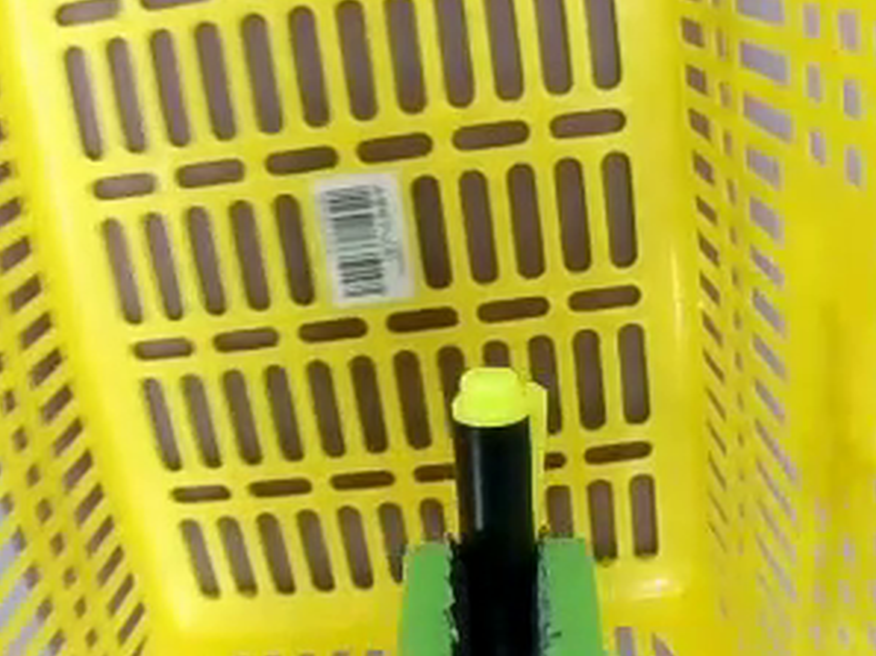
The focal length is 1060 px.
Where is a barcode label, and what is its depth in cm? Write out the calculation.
Location: (360, 207)
Endpoints: (354, 179), (373, 301)
Size in the image = √((373 − 354)² + (301 − 179)²) = 123 px
True size ≈ 3.7 cm
Distance = focal length × true size ÷ size in the image = 1060 × 3.7 ÷ 123 = 31.9 cm
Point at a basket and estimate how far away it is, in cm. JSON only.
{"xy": [136, 22], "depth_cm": 29.0}
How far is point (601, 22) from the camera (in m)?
0.29
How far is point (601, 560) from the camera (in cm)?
35.1
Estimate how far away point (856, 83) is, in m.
0.17
